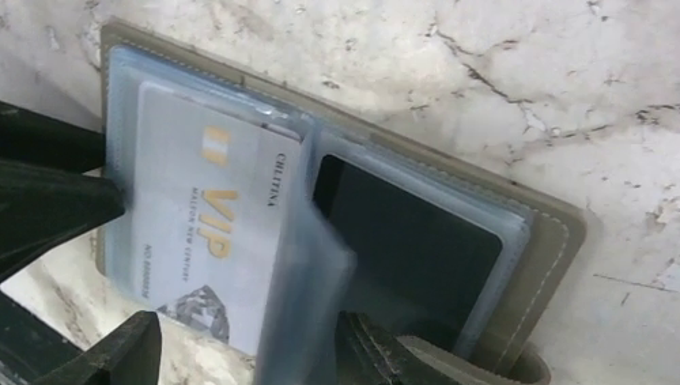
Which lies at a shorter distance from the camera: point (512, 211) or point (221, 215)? point (512, 211)
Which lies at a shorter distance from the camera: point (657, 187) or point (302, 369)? point (657, 187)
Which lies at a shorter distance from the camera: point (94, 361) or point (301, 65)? point (94, 361)
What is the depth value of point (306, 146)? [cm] 16.5 cm
